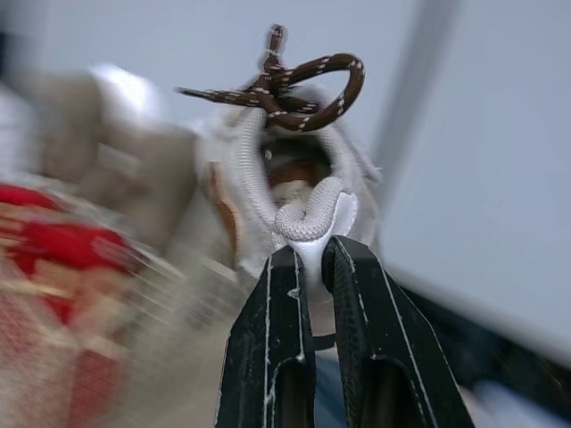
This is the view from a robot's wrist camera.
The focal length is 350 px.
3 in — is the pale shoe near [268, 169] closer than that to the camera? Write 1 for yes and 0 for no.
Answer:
0
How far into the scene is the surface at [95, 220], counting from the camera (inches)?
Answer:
12.2 in
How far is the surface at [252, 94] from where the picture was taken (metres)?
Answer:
0.131 m
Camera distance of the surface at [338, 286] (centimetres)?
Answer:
8.7 cm
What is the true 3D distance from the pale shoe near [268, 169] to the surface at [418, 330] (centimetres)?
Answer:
8.3 cm
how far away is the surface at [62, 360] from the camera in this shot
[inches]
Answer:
8.7 in
